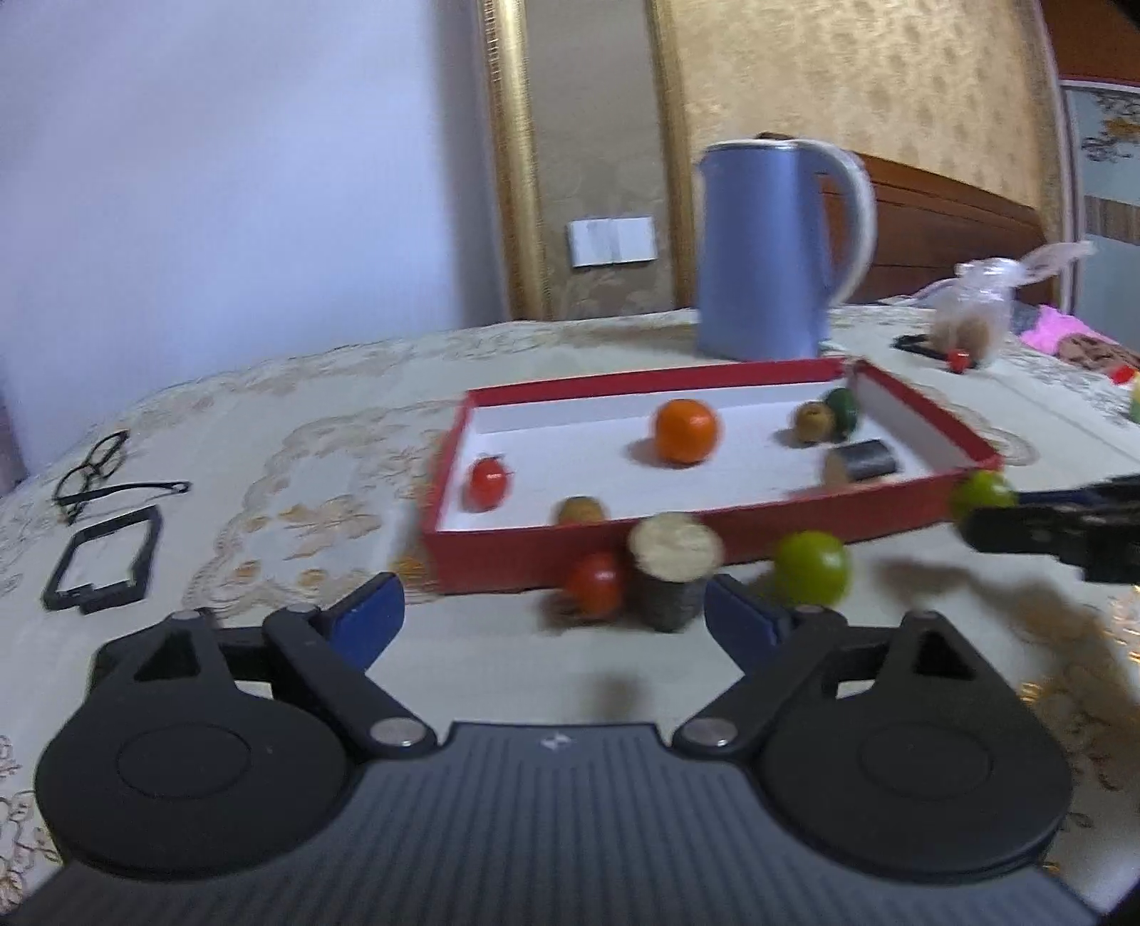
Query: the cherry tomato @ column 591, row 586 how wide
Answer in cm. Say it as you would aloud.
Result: Two centimetres
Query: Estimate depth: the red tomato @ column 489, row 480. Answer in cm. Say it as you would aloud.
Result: Twenty-nine centimetres
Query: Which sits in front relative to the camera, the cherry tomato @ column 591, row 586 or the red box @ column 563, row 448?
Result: The cherry tomato
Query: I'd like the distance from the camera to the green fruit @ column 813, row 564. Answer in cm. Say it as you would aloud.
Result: Eighteen centimetres
